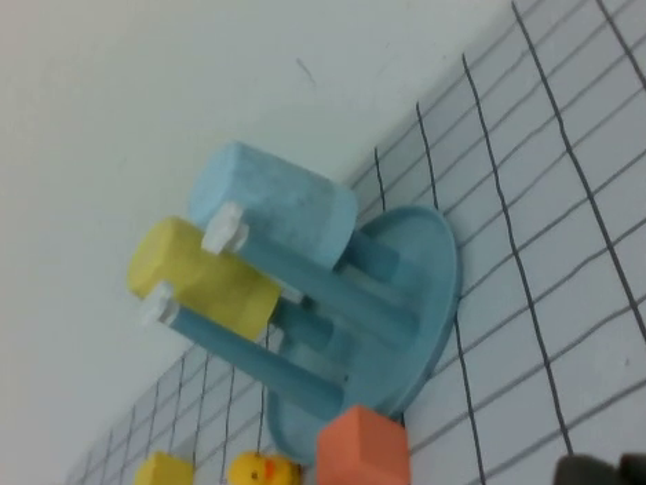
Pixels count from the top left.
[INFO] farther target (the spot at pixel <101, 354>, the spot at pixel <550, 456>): the spot at pixel <101, 354>
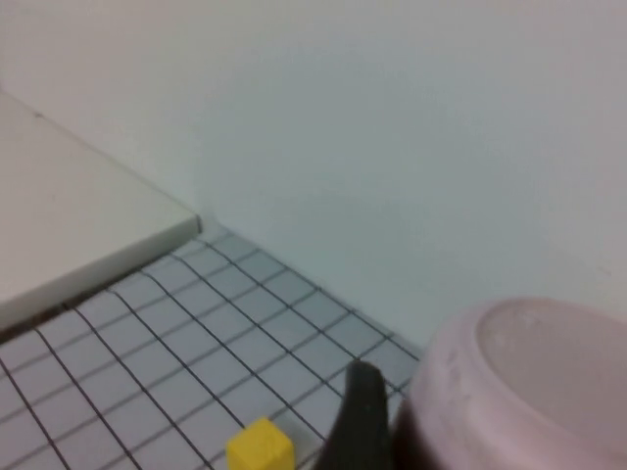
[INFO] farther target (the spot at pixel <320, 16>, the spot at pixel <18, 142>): the spot at pixel <18, 142>
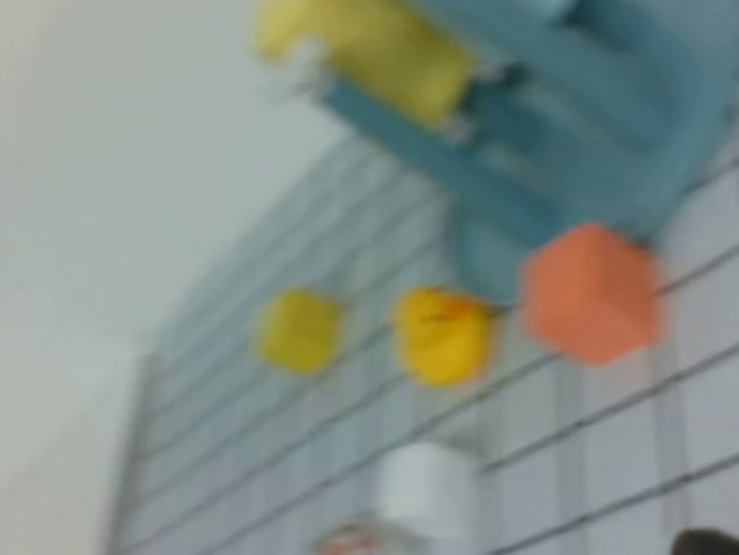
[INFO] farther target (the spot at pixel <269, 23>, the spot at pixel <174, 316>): the spot at pixel <174, 316>
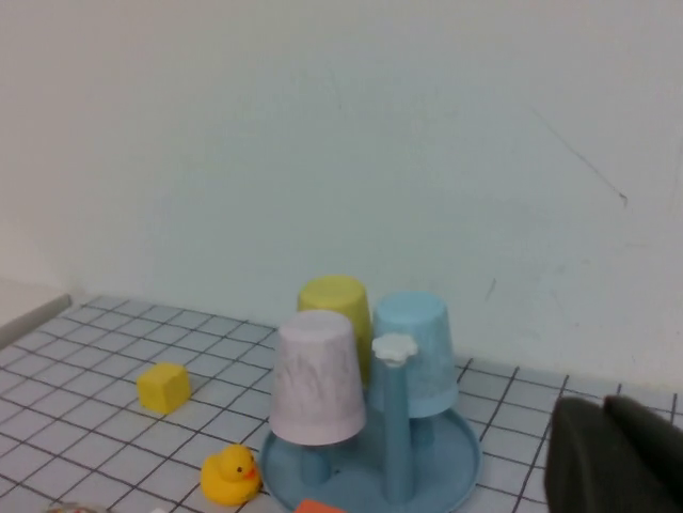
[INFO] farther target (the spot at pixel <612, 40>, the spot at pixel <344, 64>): the spot at pixel <344, 64>
